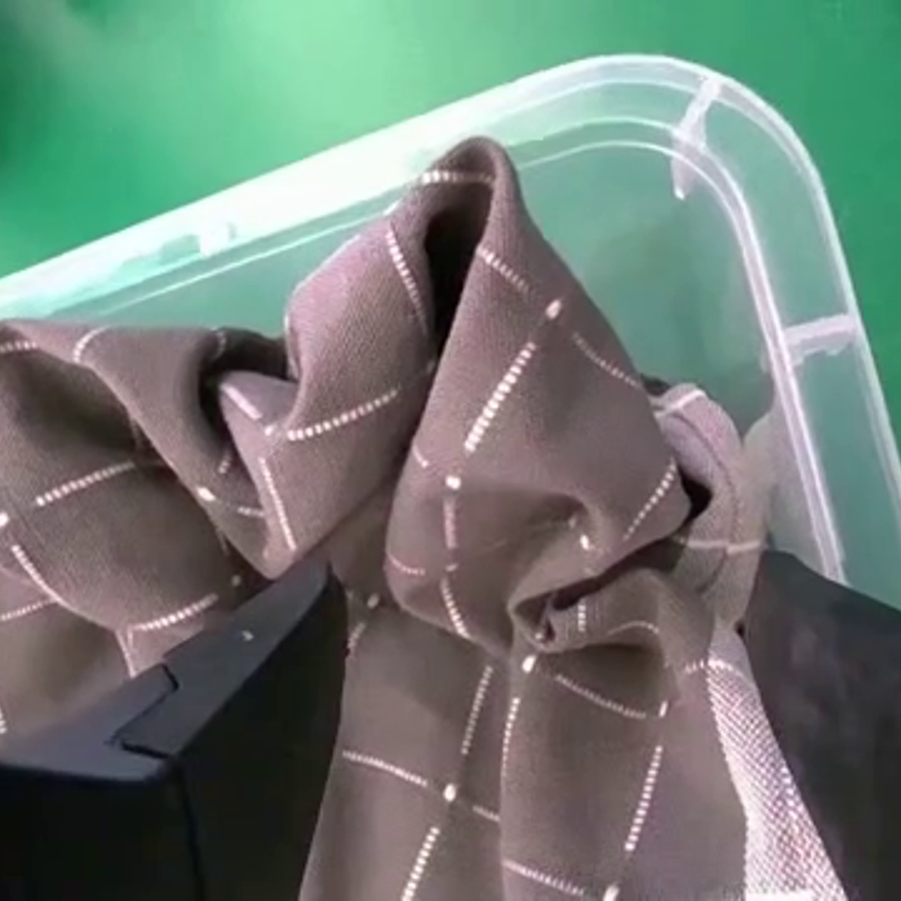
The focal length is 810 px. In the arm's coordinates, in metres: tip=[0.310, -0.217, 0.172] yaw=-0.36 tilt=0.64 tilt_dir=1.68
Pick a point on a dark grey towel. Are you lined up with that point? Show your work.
Dark grey towel: at (464, 451)
Going straight down, the gripper lands at: (600, 608)
Error right in the picture ≈ -0.015 m
Error up in the picture ≈ 0.024 m
Picture right, in the arm's axes = (cos(yaw), sin(yaw)) = (cos(-0.36), sin(-0.36)) = (0.936, -0.352)
Picture up, in the arm's axes = (-sin(yaw), cos(yaw)) = (0.352, 0.936)
Move = error right × picture right + error up × picture up = -0.015 × (0.936, -0.352) + 0.024 × (0.352, 0.936) = (-0.006, 0.028) m
Target = tip + move = (0.310, -0.217) + (-0.006, 0.028) = (0.304, -0.189) m
Distance to move = √((-0.006)² + 0.028²) = 0.029 m
Lined up (within 0.02 m)? 0.029 ≥ 0.02, so no
